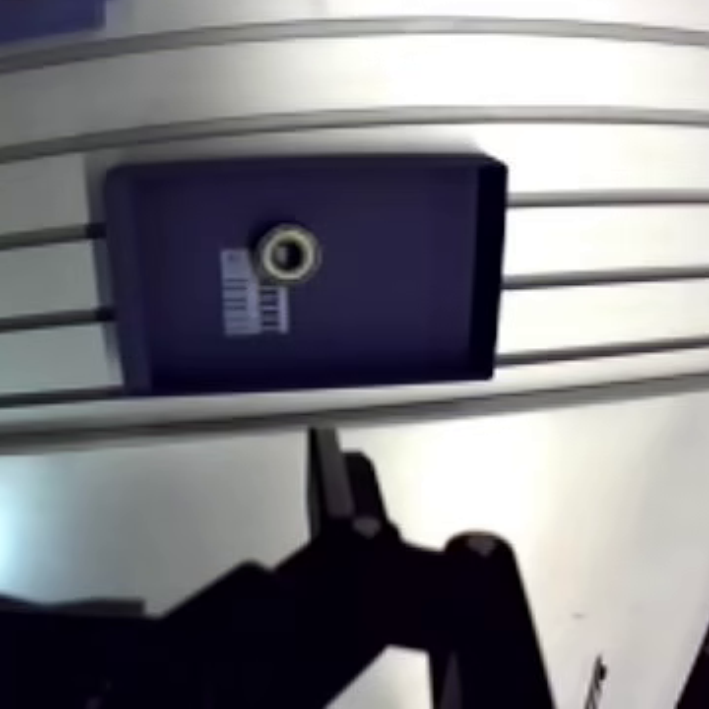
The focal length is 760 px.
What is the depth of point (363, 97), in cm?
38.3
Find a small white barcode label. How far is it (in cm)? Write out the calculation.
Pixel: (257, 316)
Edge pixels: (253, 265), (257, 334)
Span in the image = √((257 - 253)² + (334 - 265)²) = 69 px
Physical span ≈ 4.0 cm
Distance from the camera = focal length · physical span / span in the image = 760 · 4.0 / 69 = 44.1 cm
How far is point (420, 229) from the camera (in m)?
0.408
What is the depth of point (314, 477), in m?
0.144
